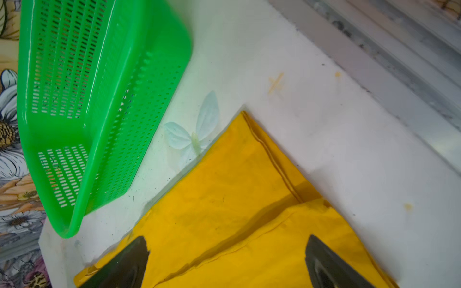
Input: What's the distance to the cloth at pixel (228, 229) from the camera position?
Output: Maybe 20.7 centimetres.
Input: How big is the sideways gap from the hand to the cloth at pixel (228, 229), and which way?
Output: Close to 0.4 centimetres to the right.
